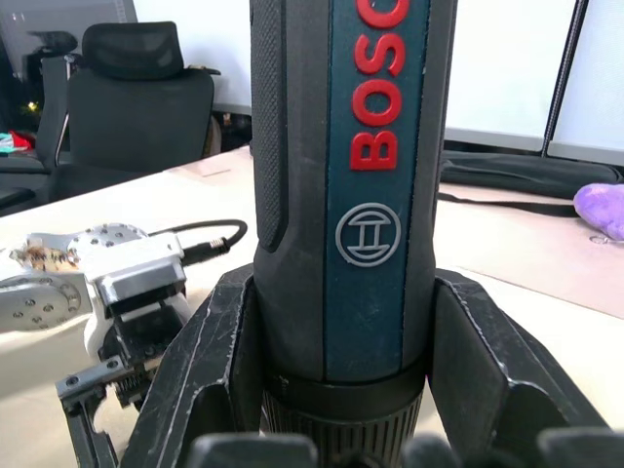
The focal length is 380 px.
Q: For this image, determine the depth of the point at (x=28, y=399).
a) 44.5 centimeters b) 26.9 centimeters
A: b)
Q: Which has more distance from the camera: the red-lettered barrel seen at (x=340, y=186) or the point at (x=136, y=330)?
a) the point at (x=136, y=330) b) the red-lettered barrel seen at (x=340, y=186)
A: a)
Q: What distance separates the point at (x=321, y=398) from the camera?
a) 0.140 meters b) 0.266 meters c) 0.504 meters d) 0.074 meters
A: d)
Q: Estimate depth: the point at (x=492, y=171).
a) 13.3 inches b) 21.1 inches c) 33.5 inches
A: b)
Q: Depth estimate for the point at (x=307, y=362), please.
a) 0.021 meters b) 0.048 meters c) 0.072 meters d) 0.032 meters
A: c)
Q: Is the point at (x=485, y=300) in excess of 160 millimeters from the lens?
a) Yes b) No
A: b)
